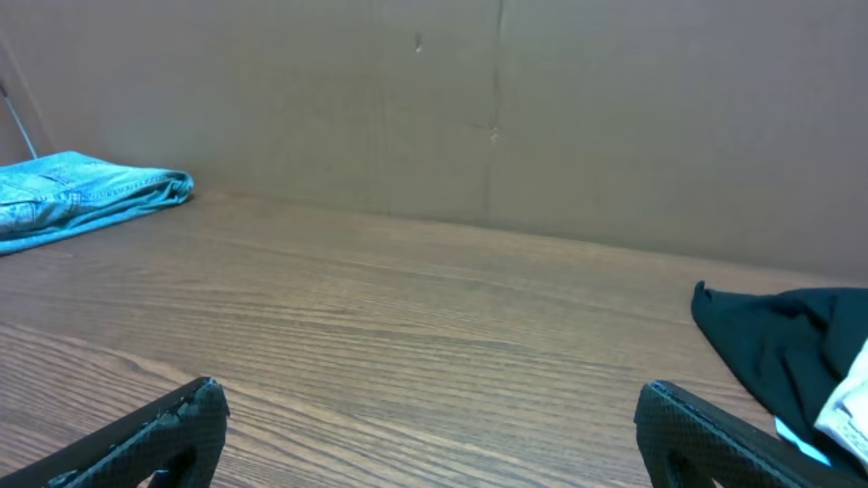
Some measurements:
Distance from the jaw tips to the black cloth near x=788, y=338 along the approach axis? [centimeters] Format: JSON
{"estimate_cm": 25.2}
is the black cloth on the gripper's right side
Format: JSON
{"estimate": true}
